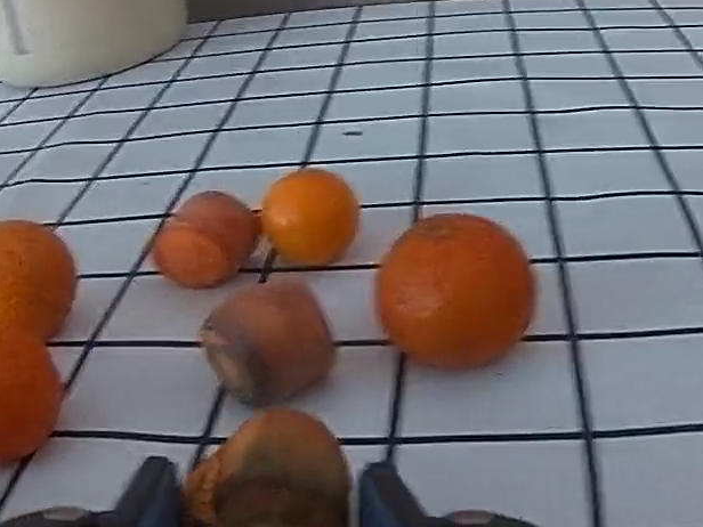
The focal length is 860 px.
Prompt: If the frame were rotated by one half-turn, where would the orange at [14, 274] sit relative to the mottled orange-brown fruit at [458, 294], right or left?
Response: right

Prompt: Between the mottled orange-brown fruit at [458, 294] and the orange at [14, 274], which would min() with key set to pixel x return, the mottled orange-brown fruit at [458, 294] or the orange at [14, 274]?
Response: the orange

